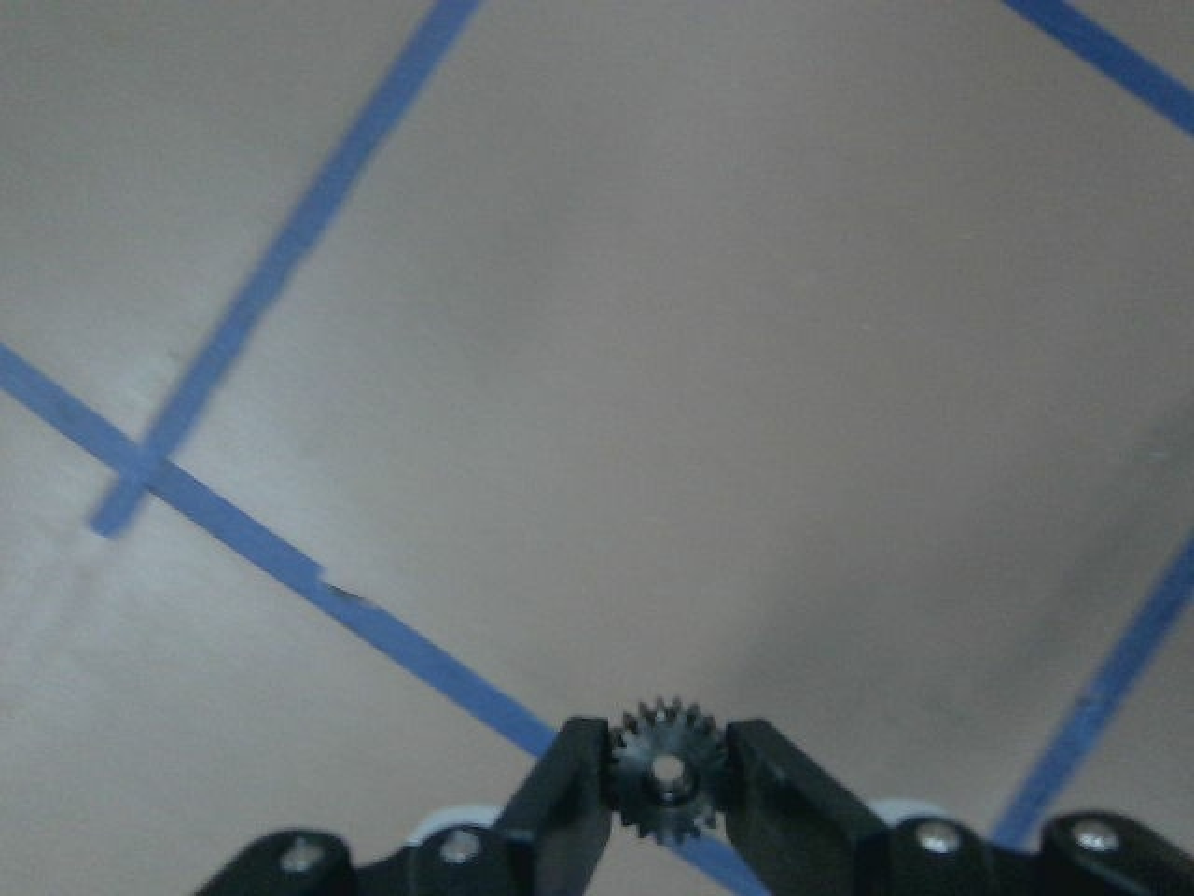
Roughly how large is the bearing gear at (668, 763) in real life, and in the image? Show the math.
Actual size ~ 2.1 cm
Endpoints: (665, 841), (671, 703)
Size in pixels = sqrt((671 - 665)**2 + (841 - 703)**2) = 138 px
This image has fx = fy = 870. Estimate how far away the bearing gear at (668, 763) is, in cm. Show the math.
Depth = focal length * actual size / size in pixels = 870 * 2.1 / 138 = 13.2 cm
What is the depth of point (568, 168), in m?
0.228
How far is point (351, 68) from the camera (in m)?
0.229
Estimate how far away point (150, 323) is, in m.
0.233
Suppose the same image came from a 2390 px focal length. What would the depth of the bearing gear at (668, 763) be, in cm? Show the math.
Depth = focal length * actual size / size in pixels = 2390 * 2.1 / 138 = 36.4 cm
